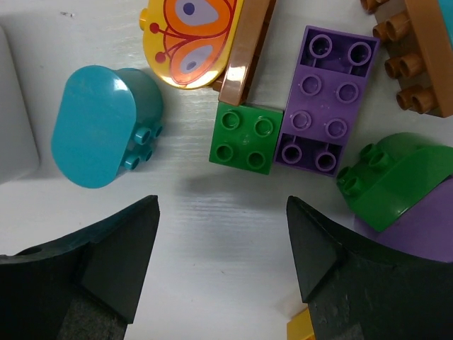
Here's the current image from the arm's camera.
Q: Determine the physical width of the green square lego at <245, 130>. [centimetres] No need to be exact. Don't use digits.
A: Three centimetres.
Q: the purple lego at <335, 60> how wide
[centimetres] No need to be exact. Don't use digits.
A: Three centimetres.
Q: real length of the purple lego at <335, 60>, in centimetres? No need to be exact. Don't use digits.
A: Six centimetres.
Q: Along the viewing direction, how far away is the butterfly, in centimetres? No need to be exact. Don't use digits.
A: Eleven centimetres.
